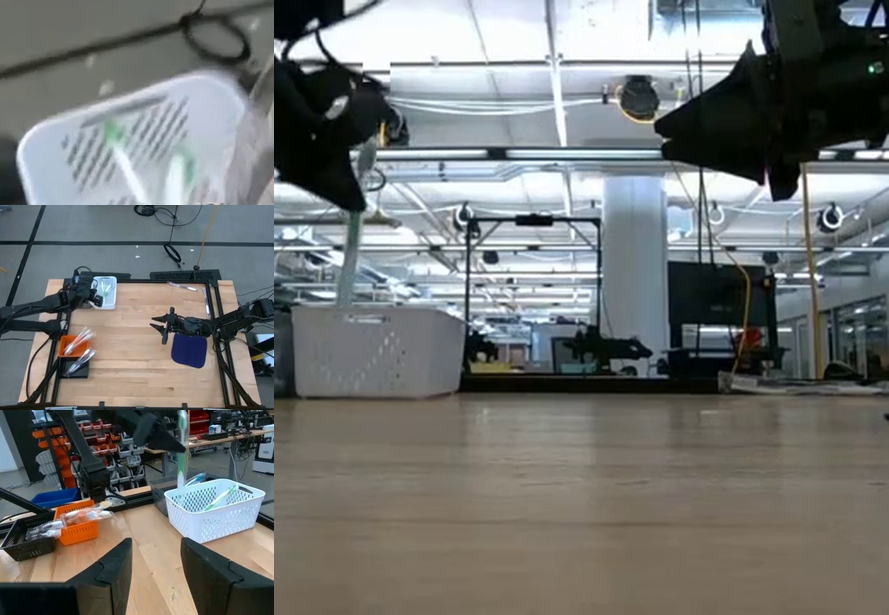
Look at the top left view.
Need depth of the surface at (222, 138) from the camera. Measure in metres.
about 0.312 m
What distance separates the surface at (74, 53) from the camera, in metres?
about 1.783 m
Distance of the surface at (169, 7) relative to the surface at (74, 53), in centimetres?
about 49.5 cm
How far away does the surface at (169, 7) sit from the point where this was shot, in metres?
about 1.960 m
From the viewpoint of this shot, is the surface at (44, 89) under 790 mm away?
no
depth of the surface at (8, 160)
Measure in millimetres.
about 296 mm
